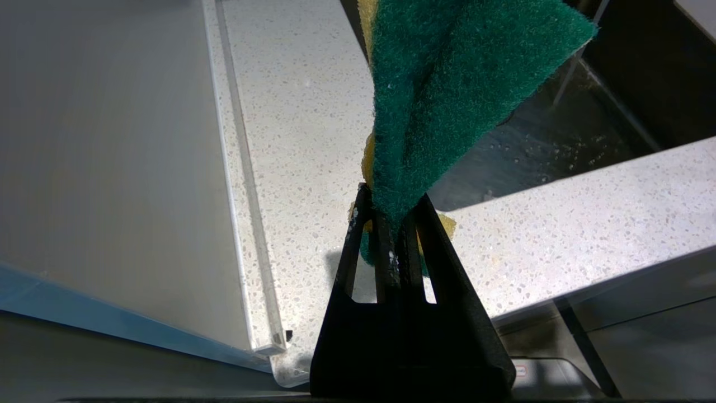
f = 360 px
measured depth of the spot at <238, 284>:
26.7 cm
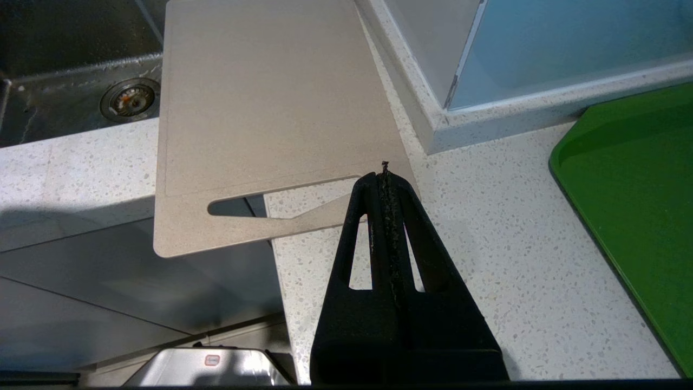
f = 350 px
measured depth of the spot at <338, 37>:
41.6 cm
